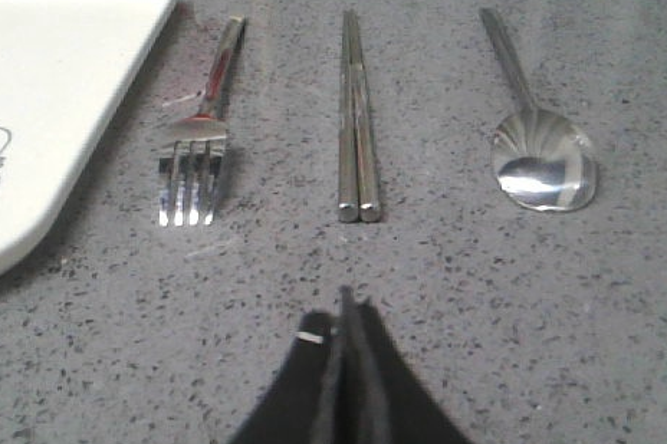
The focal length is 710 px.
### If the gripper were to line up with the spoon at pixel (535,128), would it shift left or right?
right

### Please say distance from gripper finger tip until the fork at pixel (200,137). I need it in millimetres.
approx. 156 mm

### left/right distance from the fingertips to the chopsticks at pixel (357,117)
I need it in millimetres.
7 mm right

